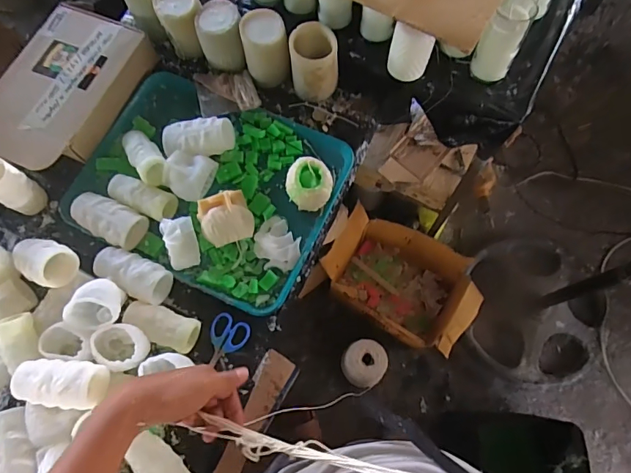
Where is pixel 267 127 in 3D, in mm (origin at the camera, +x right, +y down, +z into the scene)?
(-89, -200, 811)

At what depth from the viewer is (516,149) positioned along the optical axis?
149.3 centimetres

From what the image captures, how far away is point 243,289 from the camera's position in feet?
2.38

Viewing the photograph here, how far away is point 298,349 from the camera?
134.0cm

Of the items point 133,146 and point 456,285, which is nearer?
point 133,146

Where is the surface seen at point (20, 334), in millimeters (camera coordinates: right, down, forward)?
(-438, 146, 656)

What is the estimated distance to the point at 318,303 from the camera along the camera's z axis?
1.37 metres

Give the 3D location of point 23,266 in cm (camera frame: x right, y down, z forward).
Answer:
(-46.1, 4.8, 69.5)

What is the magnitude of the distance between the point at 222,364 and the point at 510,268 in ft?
3.22

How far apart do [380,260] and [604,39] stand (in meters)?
1.20

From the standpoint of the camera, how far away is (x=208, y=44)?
80.2cm

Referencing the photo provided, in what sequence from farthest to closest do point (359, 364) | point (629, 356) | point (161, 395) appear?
point (629, 356), point (359, 364), point (161, 395)

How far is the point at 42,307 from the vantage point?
70.3 centimetres

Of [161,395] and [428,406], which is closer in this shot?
[161,395]

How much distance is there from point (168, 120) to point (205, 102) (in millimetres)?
91

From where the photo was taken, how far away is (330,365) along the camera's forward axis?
134.6cm

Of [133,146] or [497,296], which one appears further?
[497,296]

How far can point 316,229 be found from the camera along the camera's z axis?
29.70 inches

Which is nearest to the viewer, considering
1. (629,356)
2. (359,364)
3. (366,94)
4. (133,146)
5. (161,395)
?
(161,395)

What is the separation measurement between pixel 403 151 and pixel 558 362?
79.0cm

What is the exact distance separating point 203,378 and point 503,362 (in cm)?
113.5

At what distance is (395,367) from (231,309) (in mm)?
771

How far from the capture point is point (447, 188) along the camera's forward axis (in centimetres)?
114.7
